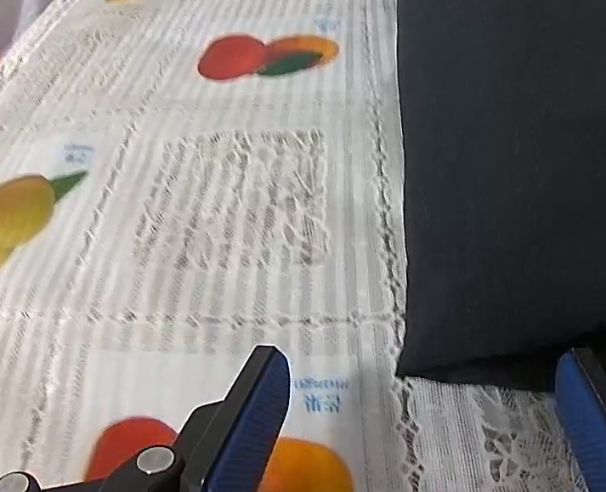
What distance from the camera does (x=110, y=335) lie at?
0.565 ft

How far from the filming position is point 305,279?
0.182 metres

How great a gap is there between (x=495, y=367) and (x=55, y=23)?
379 mm

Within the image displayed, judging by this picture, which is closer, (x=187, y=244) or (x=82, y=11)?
(x=187, y=244)

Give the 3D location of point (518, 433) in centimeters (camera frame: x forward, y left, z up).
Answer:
(13.8, -6.1, -5.7)

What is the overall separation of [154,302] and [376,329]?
0.078m

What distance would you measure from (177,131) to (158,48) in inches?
3.70

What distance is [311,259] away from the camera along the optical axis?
0.188 m

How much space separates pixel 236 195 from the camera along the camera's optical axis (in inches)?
8.37

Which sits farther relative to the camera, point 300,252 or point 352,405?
point 300,252

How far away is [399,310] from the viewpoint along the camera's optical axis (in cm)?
17.0

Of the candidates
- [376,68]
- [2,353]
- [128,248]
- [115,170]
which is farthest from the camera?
[376,68]

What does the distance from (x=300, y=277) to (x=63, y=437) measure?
0.099 m

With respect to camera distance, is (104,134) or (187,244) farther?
(104,134)

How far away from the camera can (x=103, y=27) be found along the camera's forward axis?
0.326 m

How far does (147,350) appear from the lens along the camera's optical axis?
0.167m

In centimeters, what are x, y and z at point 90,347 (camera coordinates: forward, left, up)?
(17.0, 7.5, -3.5)

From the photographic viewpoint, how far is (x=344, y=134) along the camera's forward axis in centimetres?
23.1

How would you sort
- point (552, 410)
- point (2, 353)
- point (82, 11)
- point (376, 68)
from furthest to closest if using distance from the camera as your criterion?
point (82, 11), point (376, 68), point (2, 353), point (552, 410)

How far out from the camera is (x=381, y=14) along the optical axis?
0.311 metres

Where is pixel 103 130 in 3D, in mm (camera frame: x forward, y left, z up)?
(249, 104, 56)

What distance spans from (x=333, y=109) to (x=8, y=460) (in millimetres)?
203

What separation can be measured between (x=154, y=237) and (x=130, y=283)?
0.022 metres
